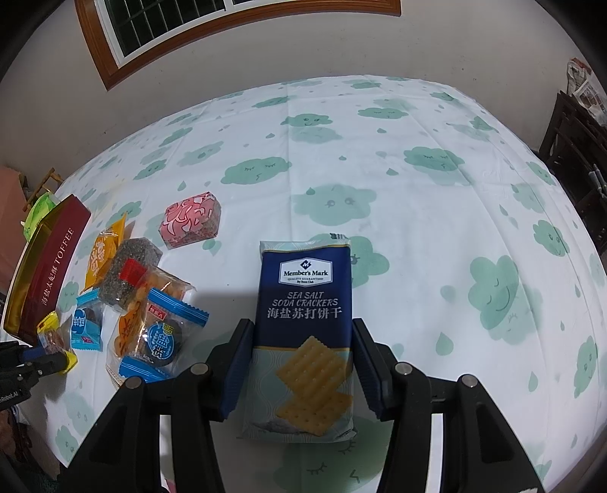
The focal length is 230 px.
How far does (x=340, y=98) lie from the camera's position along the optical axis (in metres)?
0.300

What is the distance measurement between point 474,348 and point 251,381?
127mm

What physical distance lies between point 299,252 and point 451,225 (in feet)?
0.393

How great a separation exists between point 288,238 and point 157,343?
112mm

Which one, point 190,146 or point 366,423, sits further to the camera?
point 190,146

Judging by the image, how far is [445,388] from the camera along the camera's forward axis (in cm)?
6.1

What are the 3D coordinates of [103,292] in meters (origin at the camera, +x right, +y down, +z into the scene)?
(-0.156, 0.024, 0.135)

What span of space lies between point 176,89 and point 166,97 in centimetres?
7.4

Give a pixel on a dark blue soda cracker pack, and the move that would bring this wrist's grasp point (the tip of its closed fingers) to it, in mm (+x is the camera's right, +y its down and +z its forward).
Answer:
(305, 322), offset (2, -8, -21)

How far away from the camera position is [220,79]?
81.2cm

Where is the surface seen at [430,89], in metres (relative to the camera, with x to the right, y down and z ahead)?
(0.268, -0.353, 0.321)

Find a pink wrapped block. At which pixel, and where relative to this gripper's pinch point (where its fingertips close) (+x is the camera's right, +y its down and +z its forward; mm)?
(192,220), offset (-82, -68, 32)

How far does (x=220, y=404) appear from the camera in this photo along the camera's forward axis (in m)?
0.060

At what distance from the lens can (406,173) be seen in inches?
7.32

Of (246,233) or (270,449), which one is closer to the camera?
(270,449)

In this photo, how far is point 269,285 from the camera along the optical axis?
12.4 cm

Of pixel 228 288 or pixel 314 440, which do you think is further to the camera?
pixel 228 288

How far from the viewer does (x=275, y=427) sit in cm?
8.2

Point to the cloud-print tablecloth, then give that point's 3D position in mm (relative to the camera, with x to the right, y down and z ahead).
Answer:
(417, 190), at (101, -61, 173)

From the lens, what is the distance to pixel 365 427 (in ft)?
0.310
